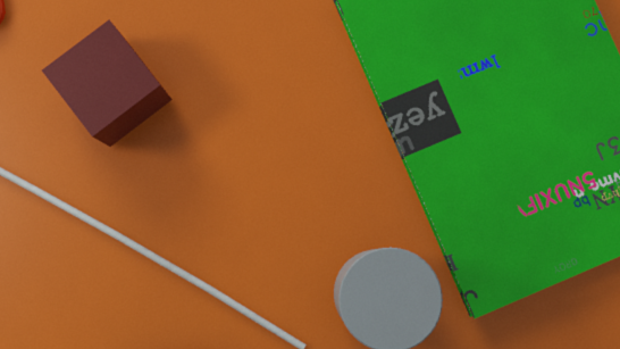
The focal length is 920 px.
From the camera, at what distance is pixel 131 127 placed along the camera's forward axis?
493 millimetres

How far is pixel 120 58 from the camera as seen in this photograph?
1.508ft

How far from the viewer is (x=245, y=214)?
495 millimetres

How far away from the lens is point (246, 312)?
1.596 feet

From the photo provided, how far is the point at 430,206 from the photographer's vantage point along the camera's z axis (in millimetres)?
482

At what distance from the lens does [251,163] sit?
19.59 inches

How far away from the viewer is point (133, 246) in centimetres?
48.9

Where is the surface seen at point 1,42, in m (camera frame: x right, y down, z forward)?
(-0.169, -0.072, 0.503)

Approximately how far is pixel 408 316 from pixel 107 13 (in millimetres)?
237

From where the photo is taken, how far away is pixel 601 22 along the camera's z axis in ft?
1.61

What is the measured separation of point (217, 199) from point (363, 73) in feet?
0.35

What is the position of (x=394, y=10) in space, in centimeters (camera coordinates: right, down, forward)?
(4.5, -8.8, 49.2)
